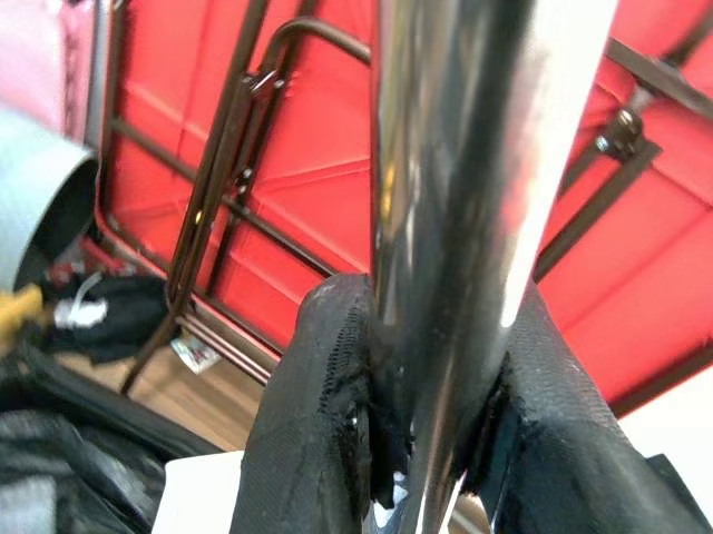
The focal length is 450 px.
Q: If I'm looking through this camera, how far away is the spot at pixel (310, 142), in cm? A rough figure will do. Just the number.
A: 59
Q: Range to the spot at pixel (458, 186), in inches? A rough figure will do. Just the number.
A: 2
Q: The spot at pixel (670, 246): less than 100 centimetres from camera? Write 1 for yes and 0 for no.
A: 1
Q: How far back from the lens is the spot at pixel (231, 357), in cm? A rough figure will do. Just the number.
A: 77
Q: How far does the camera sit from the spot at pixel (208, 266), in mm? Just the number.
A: 764
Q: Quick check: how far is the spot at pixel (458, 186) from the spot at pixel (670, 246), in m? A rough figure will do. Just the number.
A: 0.54
